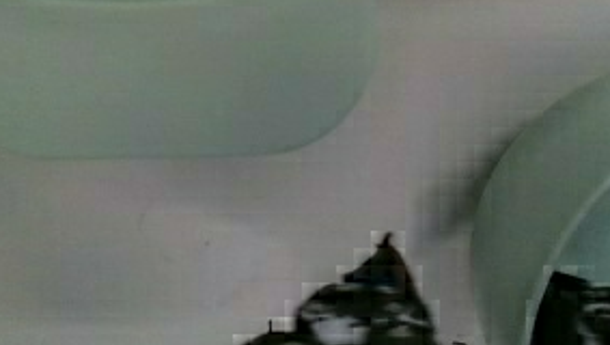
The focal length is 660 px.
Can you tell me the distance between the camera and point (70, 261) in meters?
0.203

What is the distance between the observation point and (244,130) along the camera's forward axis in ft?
0.671

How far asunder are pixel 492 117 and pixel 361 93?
0.041m

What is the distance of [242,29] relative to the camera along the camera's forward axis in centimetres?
19.9

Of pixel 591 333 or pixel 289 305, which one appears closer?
pixel 591 333

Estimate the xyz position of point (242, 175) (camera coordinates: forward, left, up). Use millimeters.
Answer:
(206, 19, -1)

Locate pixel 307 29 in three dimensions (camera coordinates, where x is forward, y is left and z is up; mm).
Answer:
(200, -1, 43)

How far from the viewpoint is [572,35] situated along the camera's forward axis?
201 millimetres

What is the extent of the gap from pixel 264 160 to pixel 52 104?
0.215 ft

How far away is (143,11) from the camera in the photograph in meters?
0.197

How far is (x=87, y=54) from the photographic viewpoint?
199 mm

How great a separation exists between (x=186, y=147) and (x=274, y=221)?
0.116 ft

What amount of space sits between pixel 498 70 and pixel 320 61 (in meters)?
0.055

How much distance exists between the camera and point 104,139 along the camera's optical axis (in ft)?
0.672

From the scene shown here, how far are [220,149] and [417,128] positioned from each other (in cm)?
6.1

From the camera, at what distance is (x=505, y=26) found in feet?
0.659

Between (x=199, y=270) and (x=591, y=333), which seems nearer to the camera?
(x=591, y=333)

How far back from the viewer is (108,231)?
0.204 m

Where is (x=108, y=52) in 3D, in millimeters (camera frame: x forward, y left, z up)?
(199, 58, 36)

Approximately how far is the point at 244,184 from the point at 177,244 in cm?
2.7

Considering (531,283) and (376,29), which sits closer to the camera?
(531,283)
